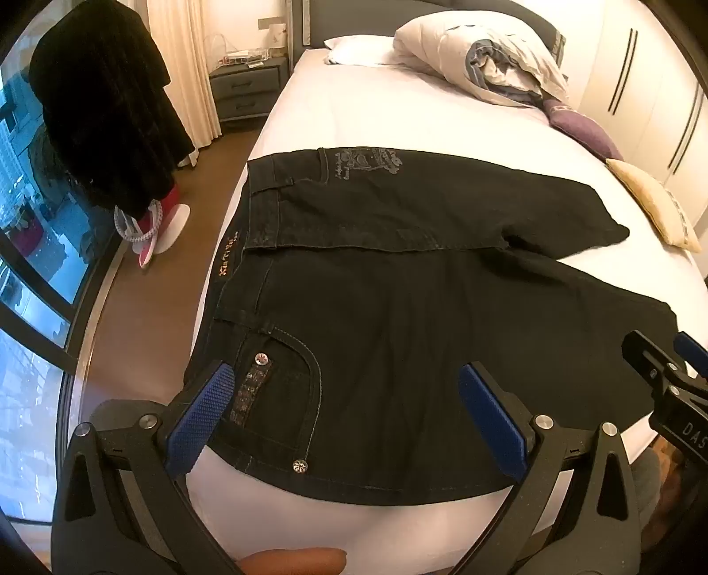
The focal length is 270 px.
> Camera-wise, point (x=398, y=256) or point (x=222, y=84), which is closer? Format: JSON
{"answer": "point (x=398, y=256)"}
> What is the depth value of point (x=271, y=490) in mm? Format: JSON
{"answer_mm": 188}
> Check whether point (x=410, y=214) lies at a greater depth than point (x=454, y=165). Format: JSON
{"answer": false}
> Is it point (x=432, y=109) or point (x=332, y=201) that's closer to the camera? Format: JSON
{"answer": "point (x=332, y=201)"}
> Using depth, how far is point (x=222, y=84) from point (x=398, y=256) in mm? Format: JSON
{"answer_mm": 1877}
> What is the true 3D distance from point (x=271, y=490) to point (x=410, y=214) in mm? Format: JSON
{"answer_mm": 374}
